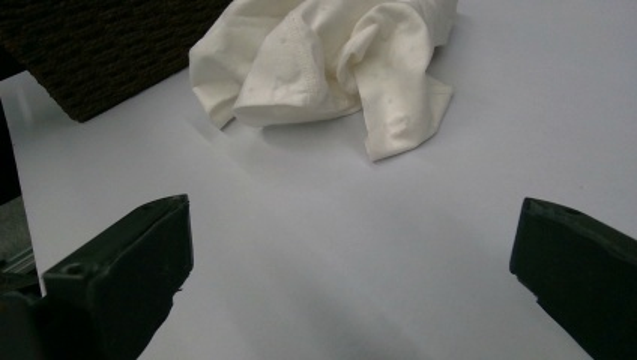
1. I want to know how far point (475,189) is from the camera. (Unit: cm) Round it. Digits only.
19
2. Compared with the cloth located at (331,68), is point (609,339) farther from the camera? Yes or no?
No
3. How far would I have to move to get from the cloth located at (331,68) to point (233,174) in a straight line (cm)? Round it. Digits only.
10
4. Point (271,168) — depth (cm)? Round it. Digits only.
23
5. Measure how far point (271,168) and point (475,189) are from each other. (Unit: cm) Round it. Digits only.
13
